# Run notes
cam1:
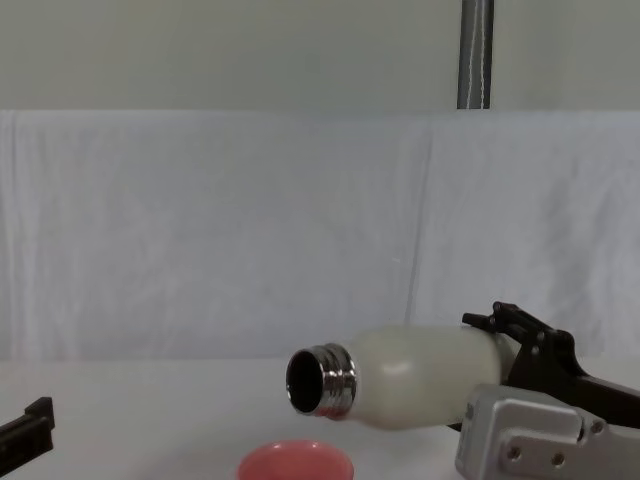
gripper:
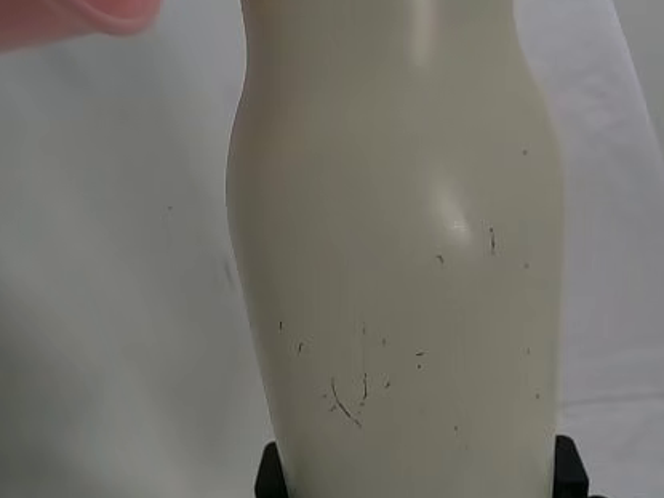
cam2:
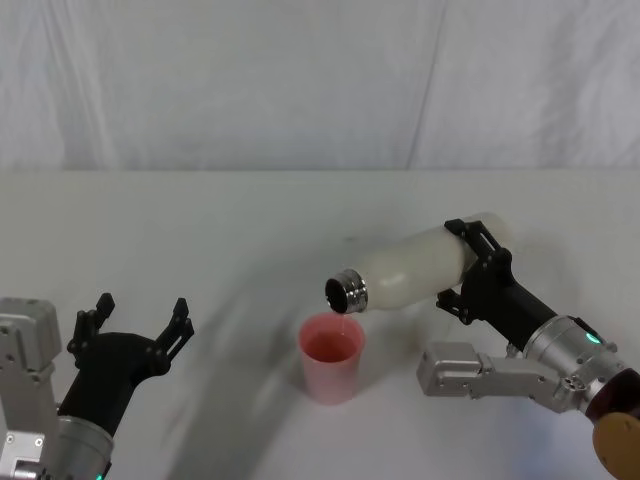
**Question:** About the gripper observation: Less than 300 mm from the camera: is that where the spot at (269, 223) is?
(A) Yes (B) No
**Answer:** (A) Yes

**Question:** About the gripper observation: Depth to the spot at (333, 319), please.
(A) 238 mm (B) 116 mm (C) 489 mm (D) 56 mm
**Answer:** (B) 116 mm

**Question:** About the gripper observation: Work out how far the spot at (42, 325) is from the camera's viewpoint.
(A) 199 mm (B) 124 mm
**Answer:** (A) 199 mm

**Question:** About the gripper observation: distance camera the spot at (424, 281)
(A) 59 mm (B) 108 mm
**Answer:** (B) 108 mm

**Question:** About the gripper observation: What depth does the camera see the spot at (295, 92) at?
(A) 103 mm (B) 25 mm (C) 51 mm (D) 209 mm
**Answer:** (A) 103 mm

